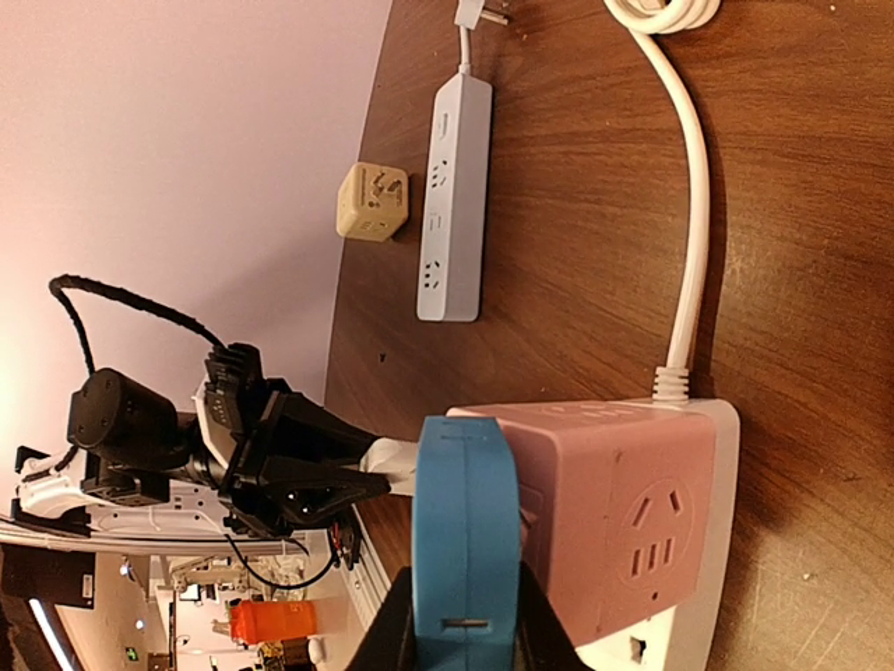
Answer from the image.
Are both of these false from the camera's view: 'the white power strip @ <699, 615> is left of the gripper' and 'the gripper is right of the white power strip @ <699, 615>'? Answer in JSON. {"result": "yes"}
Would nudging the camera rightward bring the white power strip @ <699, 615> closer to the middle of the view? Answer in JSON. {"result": "yes"}
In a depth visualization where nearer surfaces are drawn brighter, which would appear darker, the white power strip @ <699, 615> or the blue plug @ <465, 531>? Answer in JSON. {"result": "the white power strip"}
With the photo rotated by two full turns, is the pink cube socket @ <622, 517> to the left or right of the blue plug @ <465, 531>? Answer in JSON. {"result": "right"}
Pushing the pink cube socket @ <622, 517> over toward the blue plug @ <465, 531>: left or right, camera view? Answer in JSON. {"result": "left"}
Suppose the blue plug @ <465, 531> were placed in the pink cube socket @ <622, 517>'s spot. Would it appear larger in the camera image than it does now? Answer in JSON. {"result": "no"}
